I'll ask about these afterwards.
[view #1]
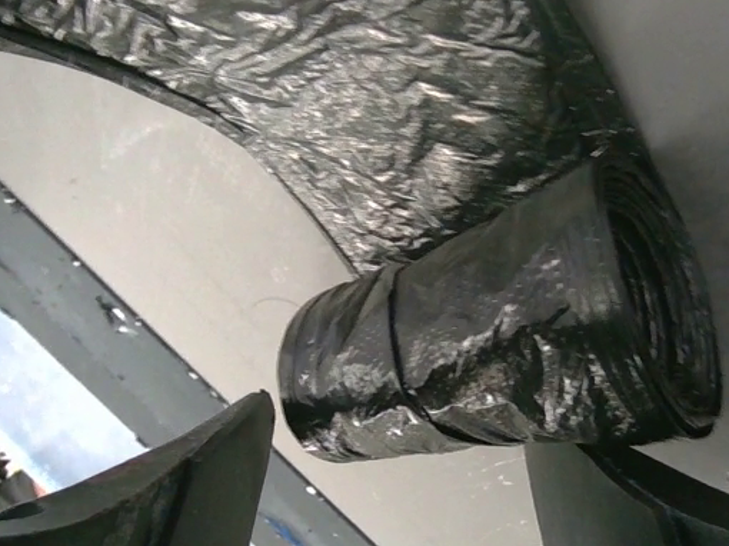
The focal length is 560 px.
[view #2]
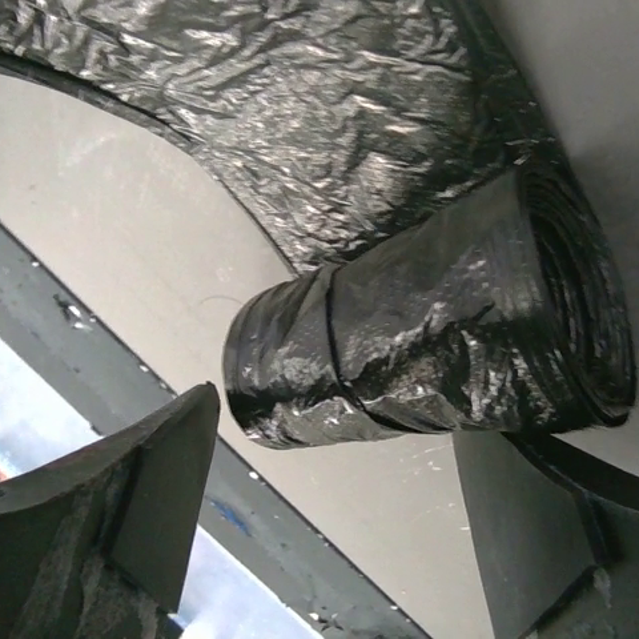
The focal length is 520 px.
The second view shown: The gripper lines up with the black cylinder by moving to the right.
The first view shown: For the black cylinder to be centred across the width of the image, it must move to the left.
